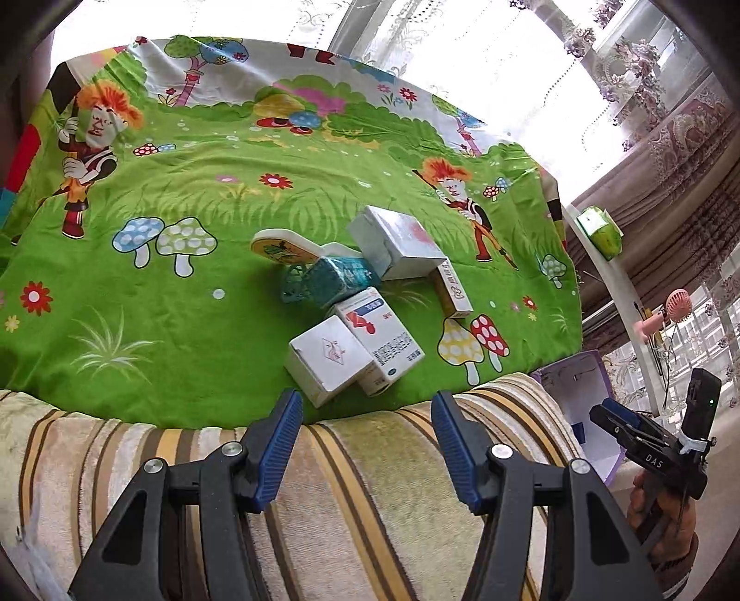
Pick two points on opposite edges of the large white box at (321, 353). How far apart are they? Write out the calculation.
Actual size ≈ 4.2 cm
Edge pixels: (305, 332), (346, 386)
Apparent size = sqrt((346 - 305)^2 + (386 - 332)^2) = 68 px
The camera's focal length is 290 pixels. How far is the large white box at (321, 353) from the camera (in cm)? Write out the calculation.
Depth = focal length * actual size / apparent size = 290 * 4.2 / 68 = 17.9 cm
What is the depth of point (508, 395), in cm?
22.4
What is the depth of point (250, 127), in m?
0.35
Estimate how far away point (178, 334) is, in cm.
17.5
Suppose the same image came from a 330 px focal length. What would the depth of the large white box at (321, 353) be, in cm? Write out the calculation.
Depth = focal length * actual size / apparent size = 330 * 4.2 / 68 = 20.4 cm
